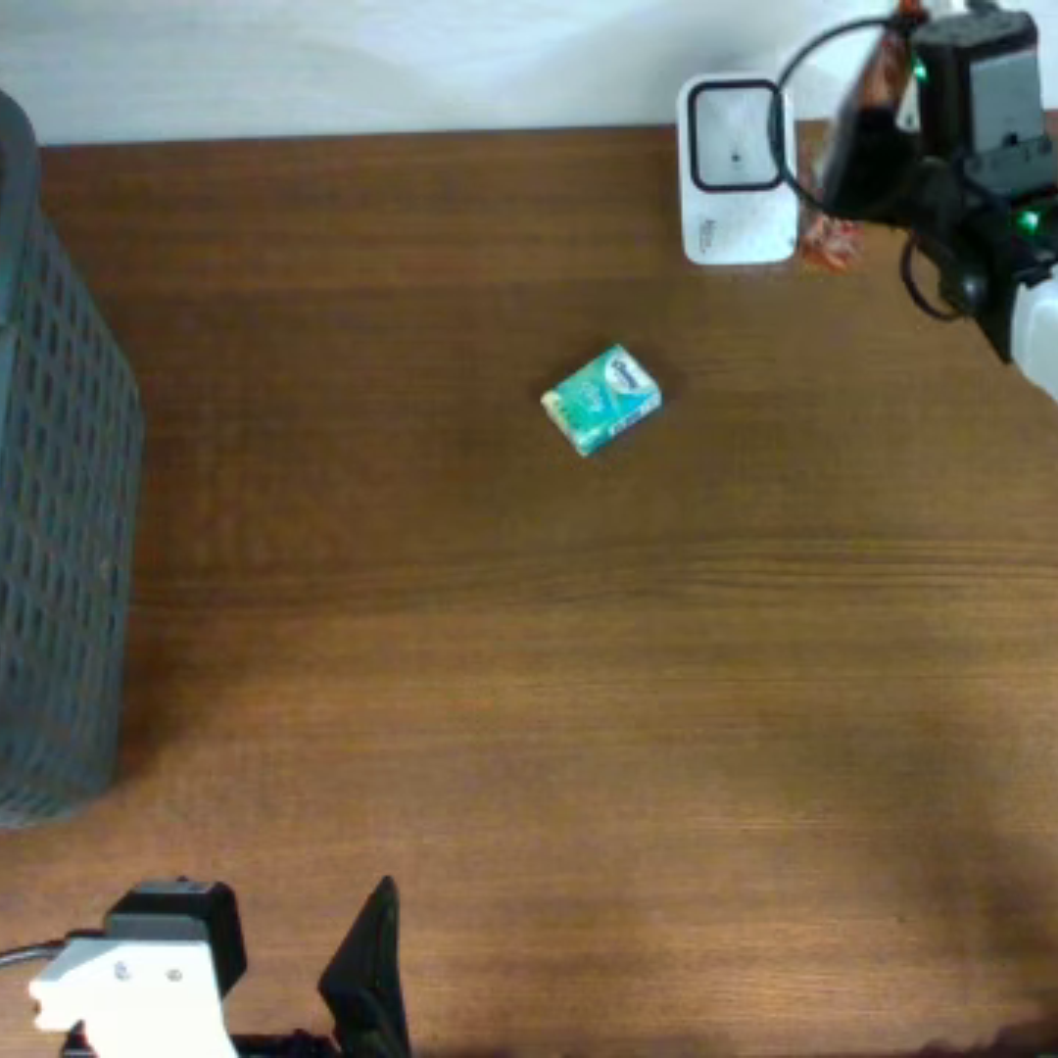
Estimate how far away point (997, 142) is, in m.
0.659
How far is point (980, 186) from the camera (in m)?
0.669
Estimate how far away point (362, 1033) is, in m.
0.542
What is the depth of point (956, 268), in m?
0.647
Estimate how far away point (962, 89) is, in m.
0.650
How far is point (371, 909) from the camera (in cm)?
58.1
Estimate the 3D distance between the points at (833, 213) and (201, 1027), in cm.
53.3
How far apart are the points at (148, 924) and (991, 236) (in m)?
0.493
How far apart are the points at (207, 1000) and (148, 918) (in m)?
0.070
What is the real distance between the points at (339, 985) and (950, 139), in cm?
48.4
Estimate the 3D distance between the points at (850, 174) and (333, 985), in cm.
51.1
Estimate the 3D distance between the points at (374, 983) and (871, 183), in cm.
50.9
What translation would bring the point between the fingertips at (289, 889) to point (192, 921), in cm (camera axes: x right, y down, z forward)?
-4.6, 1.6, 0.2
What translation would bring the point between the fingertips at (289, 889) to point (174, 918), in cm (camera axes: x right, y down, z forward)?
-4.8, 1.0, -1.1
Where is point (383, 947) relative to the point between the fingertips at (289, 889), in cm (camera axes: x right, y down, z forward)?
4.9, 2.0, -2.4
